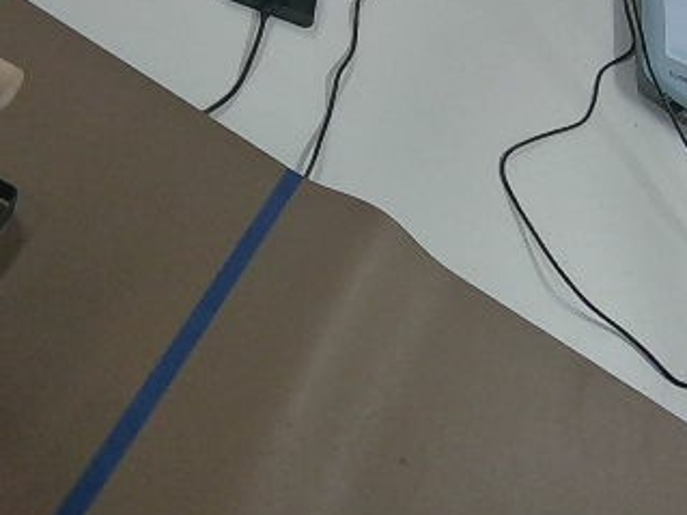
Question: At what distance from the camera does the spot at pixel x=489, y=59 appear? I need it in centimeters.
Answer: 82.6

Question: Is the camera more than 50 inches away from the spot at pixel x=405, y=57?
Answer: no

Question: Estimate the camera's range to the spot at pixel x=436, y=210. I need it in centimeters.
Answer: 72.2

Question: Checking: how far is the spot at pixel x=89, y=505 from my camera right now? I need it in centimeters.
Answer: 42.5

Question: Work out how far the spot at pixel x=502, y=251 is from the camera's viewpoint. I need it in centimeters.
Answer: 72.7

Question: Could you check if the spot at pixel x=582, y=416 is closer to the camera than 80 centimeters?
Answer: yes

